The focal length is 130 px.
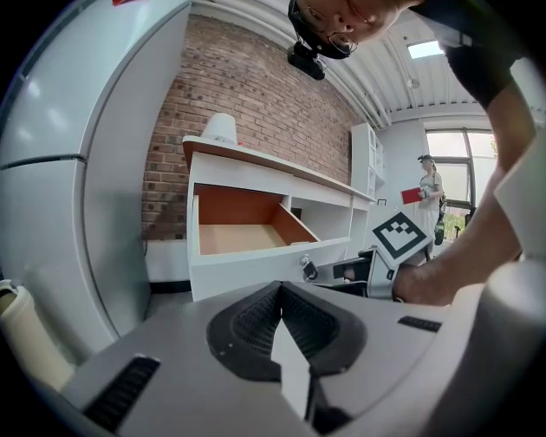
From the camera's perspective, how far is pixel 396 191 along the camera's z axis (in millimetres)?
1757

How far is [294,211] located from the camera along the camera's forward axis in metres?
1.11

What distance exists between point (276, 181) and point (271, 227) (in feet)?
0.57

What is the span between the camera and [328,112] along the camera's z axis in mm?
1286

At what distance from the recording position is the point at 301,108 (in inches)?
41.92

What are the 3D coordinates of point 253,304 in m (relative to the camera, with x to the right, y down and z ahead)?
(-0.011, 0.050, 0.068)

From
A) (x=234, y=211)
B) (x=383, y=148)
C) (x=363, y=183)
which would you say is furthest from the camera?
(x=383, y=148)

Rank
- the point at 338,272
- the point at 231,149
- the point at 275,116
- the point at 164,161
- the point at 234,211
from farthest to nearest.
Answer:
the point at 275,116 > the point at 164,161 > the point at 234,211 > the point at 231,149 > the point at 338,272

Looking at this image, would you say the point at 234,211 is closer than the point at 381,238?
No

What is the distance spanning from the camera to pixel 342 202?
0.68 metres

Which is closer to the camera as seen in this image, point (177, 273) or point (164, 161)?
point (164, 161)

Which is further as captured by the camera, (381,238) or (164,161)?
(164,161)

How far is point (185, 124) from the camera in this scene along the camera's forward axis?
0.63 m

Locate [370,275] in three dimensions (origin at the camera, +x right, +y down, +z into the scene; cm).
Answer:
(10.9, 6.4, 11.9)

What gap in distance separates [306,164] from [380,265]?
1.23m

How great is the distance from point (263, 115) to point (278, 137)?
21.7 centimetres

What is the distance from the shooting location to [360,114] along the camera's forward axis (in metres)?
1.75

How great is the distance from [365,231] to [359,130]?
148.2cm

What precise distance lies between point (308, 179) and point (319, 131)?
3.733 ft

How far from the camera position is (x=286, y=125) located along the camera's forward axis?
3.309 feet

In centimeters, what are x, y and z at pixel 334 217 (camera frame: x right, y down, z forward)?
(40.9, -0.9, 82.7)

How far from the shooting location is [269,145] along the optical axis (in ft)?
3.14

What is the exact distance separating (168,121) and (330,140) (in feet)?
5.16
